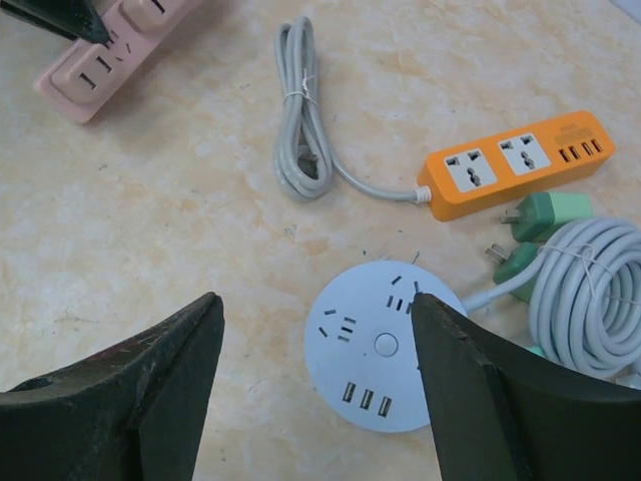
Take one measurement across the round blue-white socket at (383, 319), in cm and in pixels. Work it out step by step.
True span: about 10.5 cm
Edge pixels: (352, 422), (401, 263)
Span in the image = sqrt((401 - 352)^2 + (422 - 263)^2) = 166 px
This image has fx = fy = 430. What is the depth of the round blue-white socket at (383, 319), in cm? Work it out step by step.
Depth = focal length * true span / span in the image = 430 * 10.5 / 166 = 27.2 cm
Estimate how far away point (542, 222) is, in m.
0.319
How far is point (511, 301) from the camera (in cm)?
33.3
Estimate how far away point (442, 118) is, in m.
0.398
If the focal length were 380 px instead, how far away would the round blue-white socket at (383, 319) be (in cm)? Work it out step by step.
Depth = focal length * true span / span in the image = 380 * 10.5 / 166 = 24.0 cm
